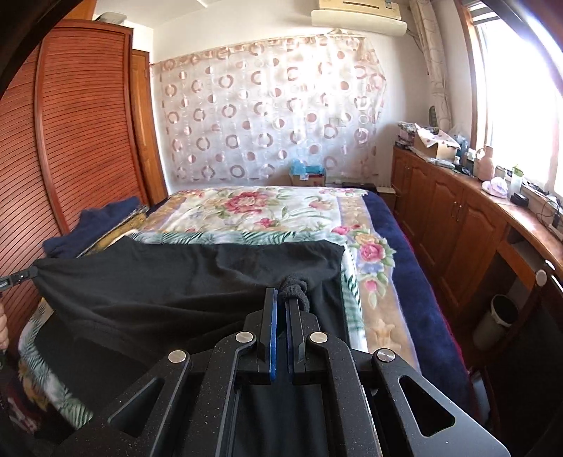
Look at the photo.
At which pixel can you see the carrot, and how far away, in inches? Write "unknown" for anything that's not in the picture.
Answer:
unknown
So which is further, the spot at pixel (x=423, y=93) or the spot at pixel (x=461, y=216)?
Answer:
spot at pixel (x=423, y=93)
